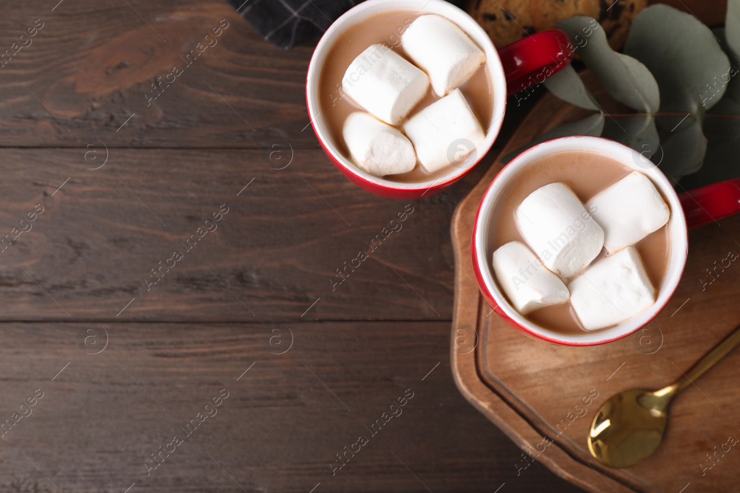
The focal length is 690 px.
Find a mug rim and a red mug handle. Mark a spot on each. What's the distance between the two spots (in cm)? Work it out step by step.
Mug rim: pixel (625, 160), depth ≈ 27.8 cm
Red mug handle: pixel (535, 58), depth ≈ 28.0 cm
Difference in the image plane ≈ 5.5 cm
Depth difference = 28.0 − 27.8 = 0.2 cm
Total distance = √(difference in the image plane² + depth difference²) = √(5.5² + 0.2²) = 5.5 cm
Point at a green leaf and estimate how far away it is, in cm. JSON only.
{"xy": [678, 57], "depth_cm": 31.1}
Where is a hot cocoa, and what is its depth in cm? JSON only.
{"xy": [584, 244], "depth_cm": 26.7}
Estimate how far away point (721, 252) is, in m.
0.327
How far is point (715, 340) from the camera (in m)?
0.326
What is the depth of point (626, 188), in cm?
27.1
